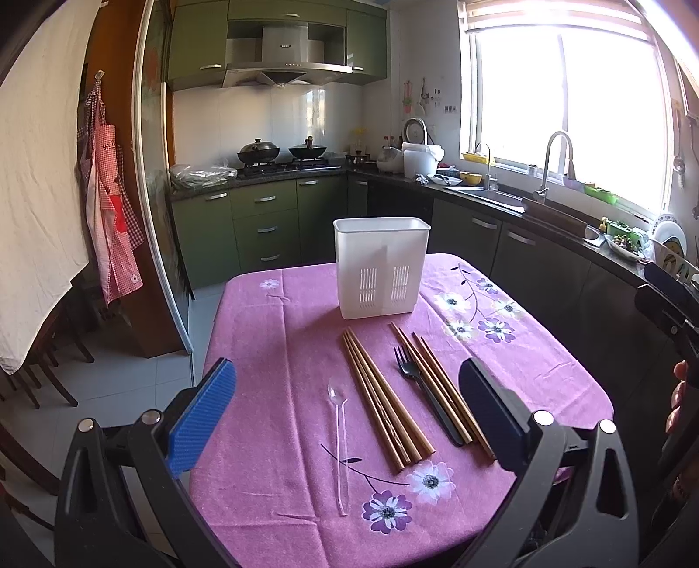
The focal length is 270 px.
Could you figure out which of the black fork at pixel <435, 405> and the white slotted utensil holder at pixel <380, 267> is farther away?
The white slotted utensil holder, it's more distant.
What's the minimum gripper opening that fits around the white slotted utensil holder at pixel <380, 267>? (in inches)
About 5.4 inches across.
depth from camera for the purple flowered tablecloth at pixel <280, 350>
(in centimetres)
I'd estimate 38.6 centimetres.
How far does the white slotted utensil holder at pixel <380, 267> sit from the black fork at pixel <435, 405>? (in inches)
8.4 inches
